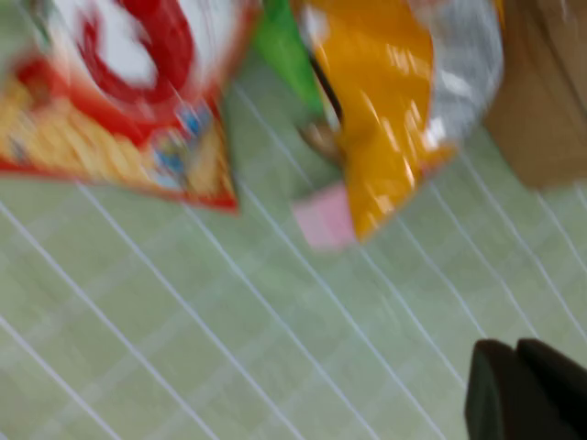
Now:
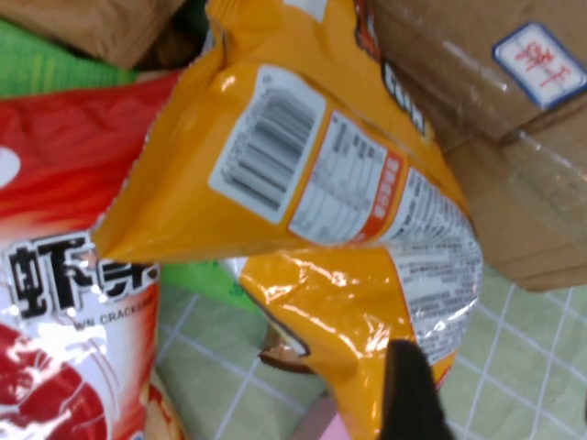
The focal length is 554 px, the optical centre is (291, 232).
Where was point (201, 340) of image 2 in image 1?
[256, 101]
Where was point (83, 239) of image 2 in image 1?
out of view
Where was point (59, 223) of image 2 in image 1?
out of view
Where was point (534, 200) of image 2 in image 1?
[561, 80]
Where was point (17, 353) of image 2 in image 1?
out of view
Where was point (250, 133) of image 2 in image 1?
out of view
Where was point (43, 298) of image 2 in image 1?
out of view
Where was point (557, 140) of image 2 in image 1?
out of view
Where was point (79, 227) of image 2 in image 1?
out of view
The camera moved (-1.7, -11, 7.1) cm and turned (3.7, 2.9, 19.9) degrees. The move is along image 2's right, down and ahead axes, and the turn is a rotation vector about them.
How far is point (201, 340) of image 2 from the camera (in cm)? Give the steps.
In image 1: (256, 101)
Lens distortion: small
Without the rotation = (256, 101) rotated by (-3.7, -2.9, -19.9) degrees = (193, 161)
Disparity in y = 161 − 340 = -179 px
Pixels from centre = 161 − 232 = -71 px
Depth = (focal length × move down − pixels from centre × move ahead) ÷ disparity = (554 × (-11) − (-71) × 7.1) ÷ (-179) = (-6094 − (-504.1)) ÷ (-179) = -5589.9 ÷ (-179) = 31.2 cm
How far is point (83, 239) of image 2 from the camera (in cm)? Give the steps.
In image 1: out of view, so can't triangulate
Estimated depth ≈ 19.3 cm
